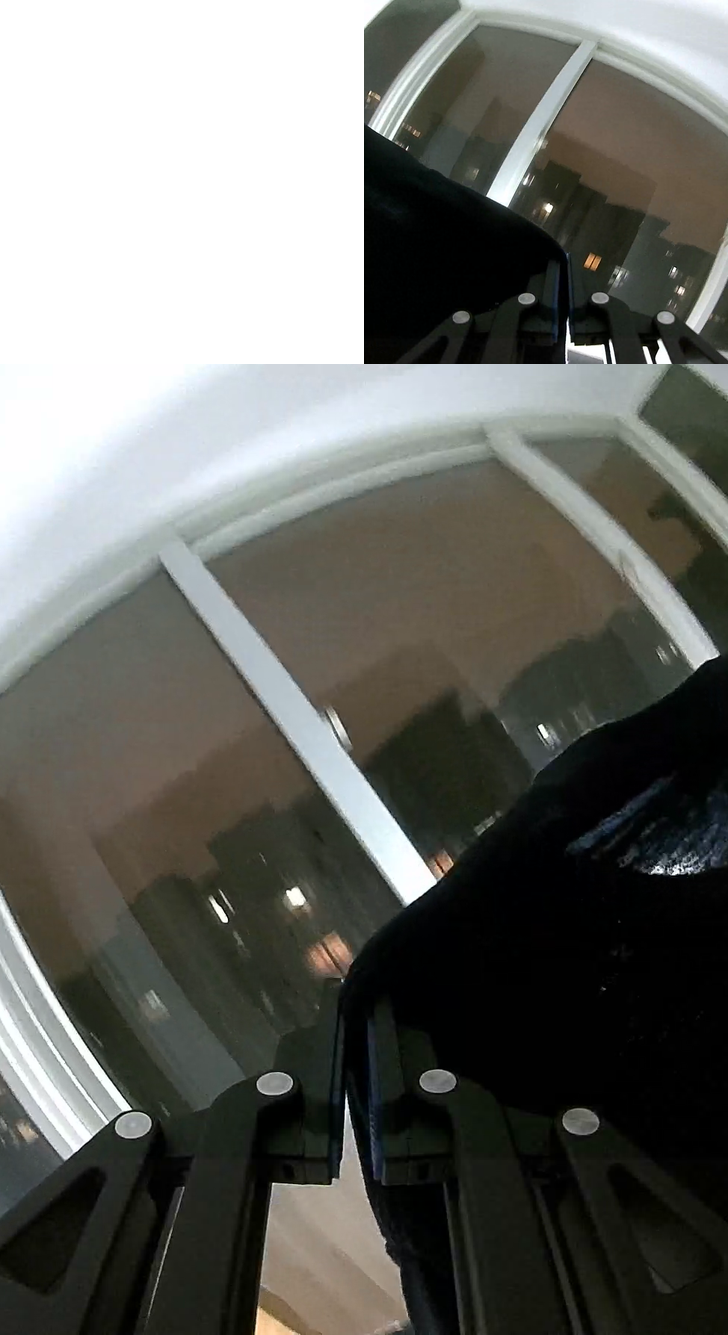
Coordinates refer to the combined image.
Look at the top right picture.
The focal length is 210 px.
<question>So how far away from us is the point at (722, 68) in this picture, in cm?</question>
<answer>45.3</answer>
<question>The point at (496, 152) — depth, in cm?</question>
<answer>58.6</answer>
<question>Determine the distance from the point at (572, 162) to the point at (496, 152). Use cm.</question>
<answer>21.4</answer>
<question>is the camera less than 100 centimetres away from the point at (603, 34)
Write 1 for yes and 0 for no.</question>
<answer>1</answer>
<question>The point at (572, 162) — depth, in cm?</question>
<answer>56.3</answer>
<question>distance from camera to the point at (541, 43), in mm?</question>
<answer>669</answer>
